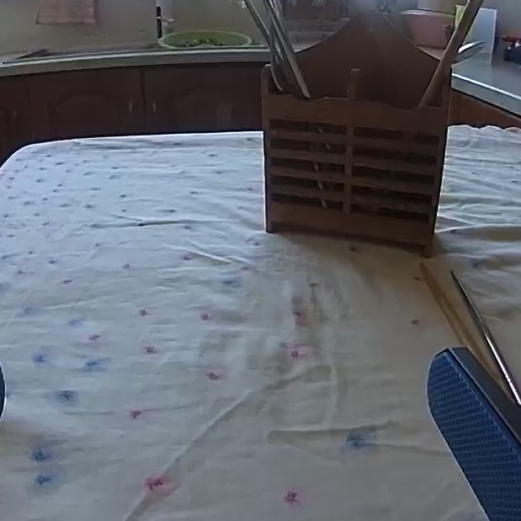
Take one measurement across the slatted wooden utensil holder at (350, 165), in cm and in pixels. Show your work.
Physical size ≈ 14.1 cm
Edge pixels: (264, 151), (442, 171)
Apparent size = √((442 − 264)² + (171 − 151)²) = 179 px
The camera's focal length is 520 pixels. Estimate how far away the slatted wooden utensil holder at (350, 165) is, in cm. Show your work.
Depth = focal length × physical size / apparent size = 520 × 14.1 / 179 = 41.0 cm
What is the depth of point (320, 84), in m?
0.434
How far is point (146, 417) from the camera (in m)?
0.235
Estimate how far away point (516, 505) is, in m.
0.064
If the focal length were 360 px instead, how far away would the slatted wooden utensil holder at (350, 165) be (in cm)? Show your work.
Depth = focal length × physical size / apparent size = 360 × 14.1 / 179 = 28.4 cm
